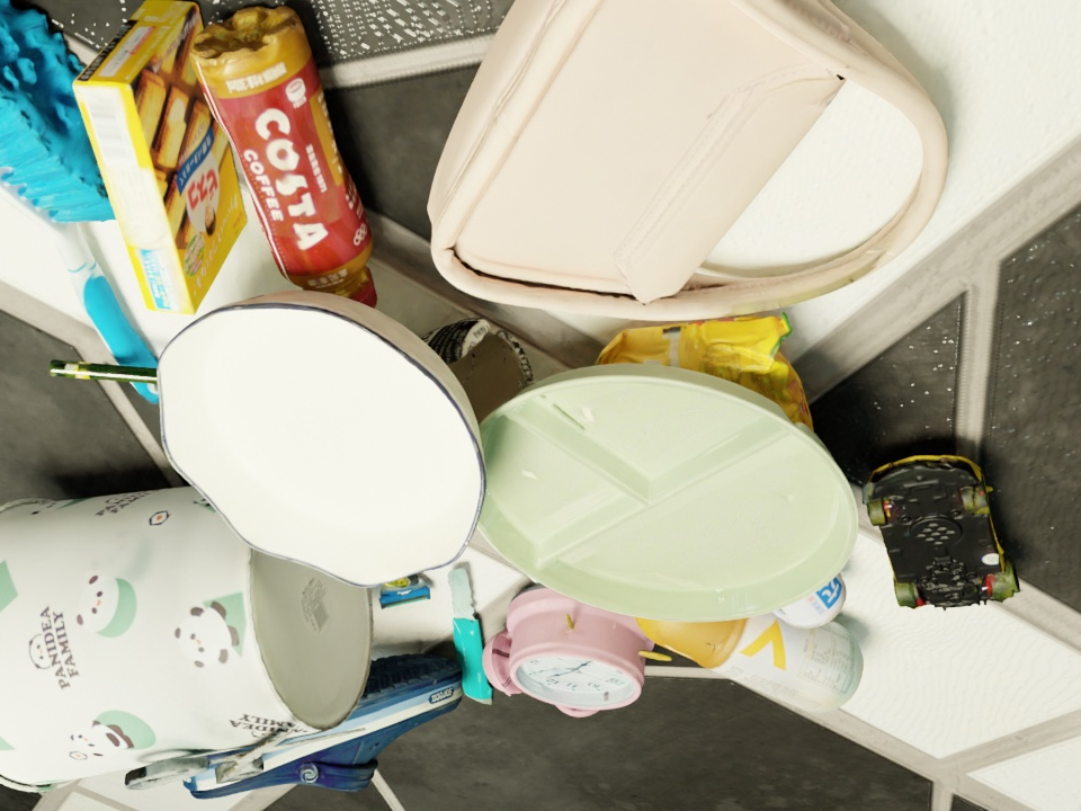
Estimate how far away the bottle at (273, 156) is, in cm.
55.3
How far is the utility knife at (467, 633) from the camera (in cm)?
89.0
